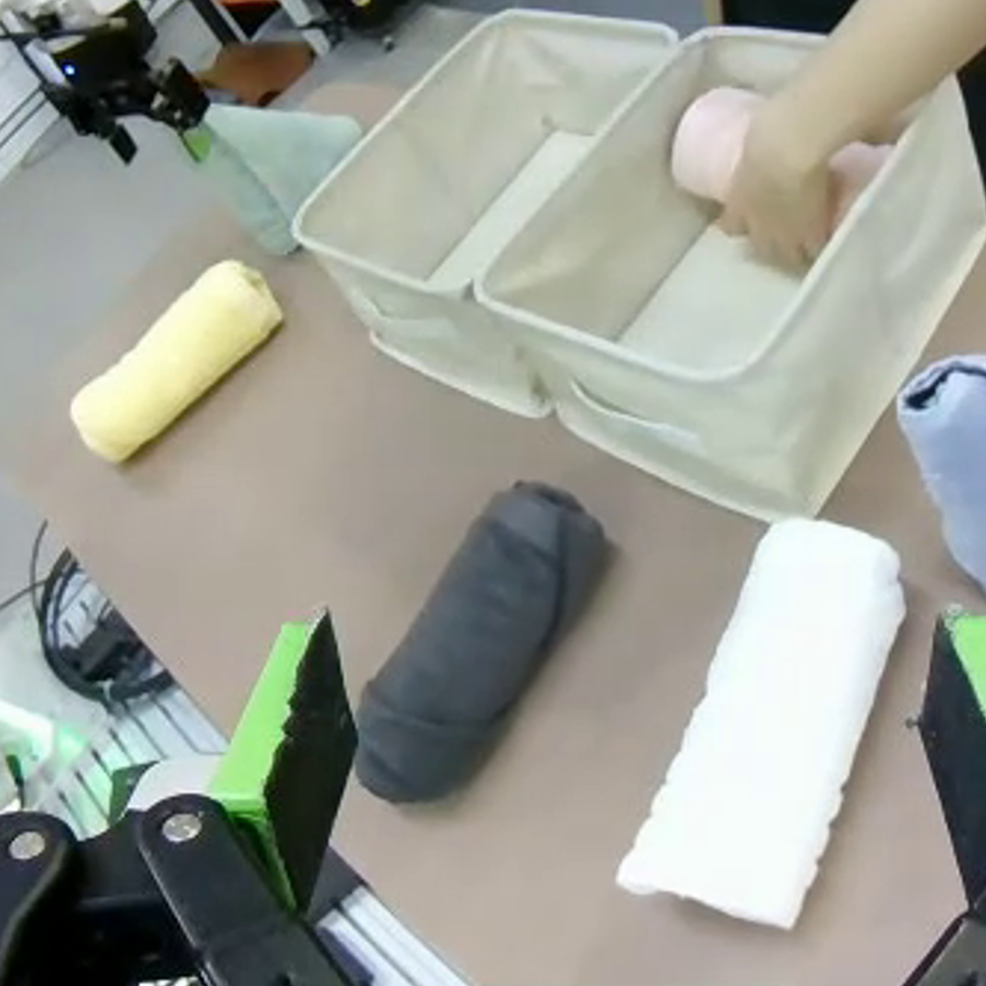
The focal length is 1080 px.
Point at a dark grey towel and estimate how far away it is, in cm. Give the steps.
Location: (516, 584)
Edges: (378, 796), (572, 499)
Apparent span = sqrt((572 - 378)**2 + (796 - 499)**2) = 355 px
Actual span ~ 21.3 cm
Distance = focal length * actual span / apparent span = 1080 * 21.3 / 355 = 64.8 cm
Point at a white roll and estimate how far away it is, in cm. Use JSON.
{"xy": [735, 836], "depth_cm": 46.9}
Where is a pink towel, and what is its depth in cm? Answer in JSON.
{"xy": [709, 146], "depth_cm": 75.5}
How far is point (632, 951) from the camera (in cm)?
51.4
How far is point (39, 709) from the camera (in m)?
0.926
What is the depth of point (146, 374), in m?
0.906
